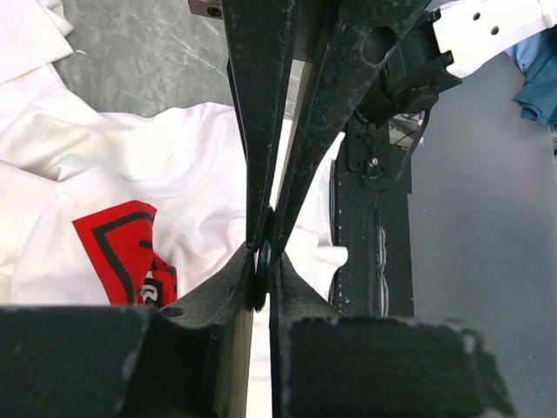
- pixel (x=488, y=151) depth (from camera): 0.583 metres
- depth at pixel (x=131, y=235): 0.255 metres
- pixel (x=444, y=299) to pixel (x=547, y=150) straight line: 0.419 metres
